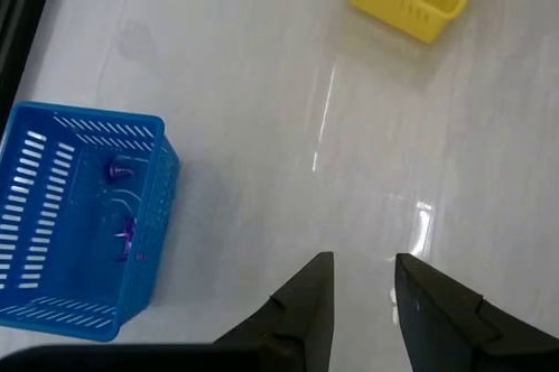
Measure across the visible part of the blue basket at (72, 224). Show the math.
Real size ≈ 15.2 cm
Edge pixels: (54, 333), (89, 109)
Size in pixels = sqrt((89 - 54)^2 + (333 - 109)^2) = 227 px
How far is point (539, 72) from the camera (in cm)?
30.4
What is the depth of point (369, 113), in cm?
30.4
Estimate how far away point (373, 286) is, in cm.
28.1
